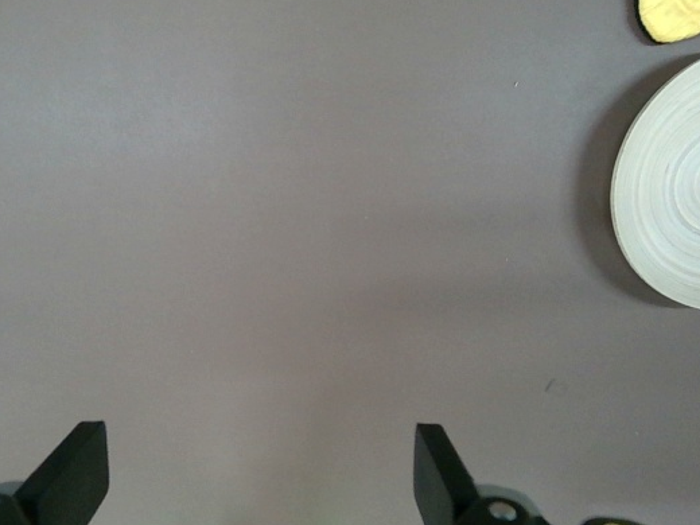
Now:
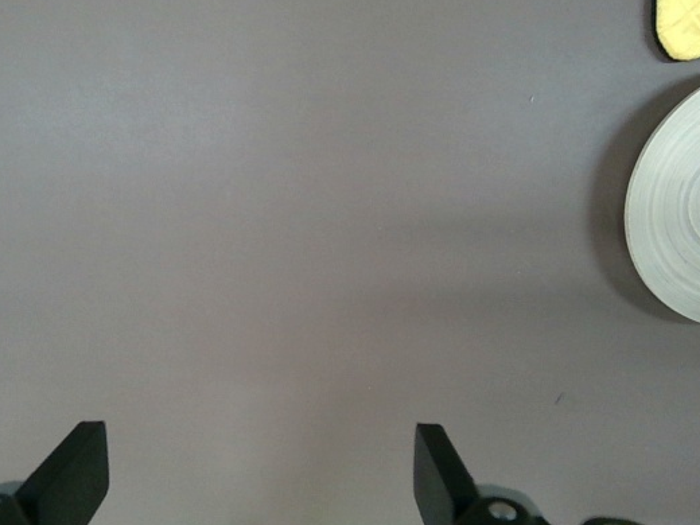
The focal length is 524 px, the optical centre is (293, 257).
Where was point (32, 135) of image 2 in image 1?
[15, 130]
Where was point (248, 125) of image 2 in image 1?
[231, 116]
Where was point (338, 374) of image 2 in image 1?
[328, 365]
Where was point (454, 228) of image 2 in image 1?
[440, 216]
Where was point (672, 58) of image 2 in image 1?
[655, 41]
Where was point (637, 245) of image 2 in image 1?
[624, 229]
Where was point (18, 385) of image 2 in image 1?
[7, 383]
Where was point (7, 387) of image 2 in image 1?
out of view
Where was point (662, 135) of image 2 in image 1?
[647, 118]
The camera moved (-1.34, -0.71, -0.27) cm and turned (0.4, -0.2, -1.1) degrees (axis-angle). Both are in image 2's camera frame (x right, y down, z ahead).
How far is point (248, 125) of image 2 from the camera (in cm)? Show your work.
Same point in image 1: (231, 116)
Lens distortion: small
Corrected for the turn = (231, 116) rotated by (-0.4, 0.2, 1.1) degrees = (236, 119)
Parallax in x = 236 - 248 = -12 px
Pixels from centre = 236 - 293 = -57 px
Depth = (focal length * move right - pixels from centre * move ahead) / parallax = (524 * (-1.34) - (-57) * (-0.27)) / (-12) = (-702.16 - 15.39) / (-12) = -717.55 / (-12) = 59.8 cm
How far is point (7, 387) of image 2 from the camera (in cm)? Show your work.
Same point in image 1: out of view, so can't triangulate
Estimated depth: about 67.8 cm
